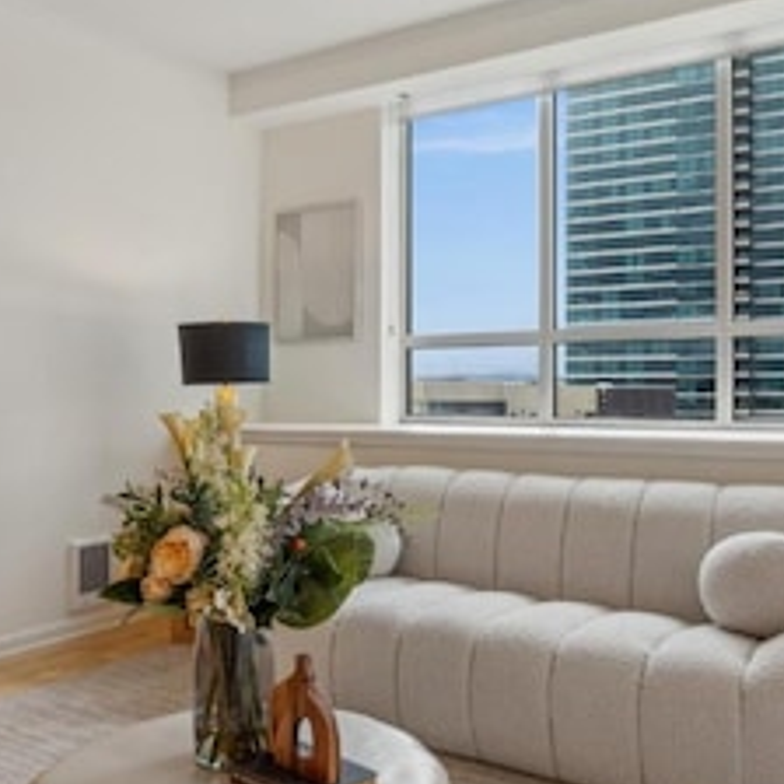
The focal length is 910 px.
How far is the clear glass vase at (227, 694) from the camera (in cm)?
181.9
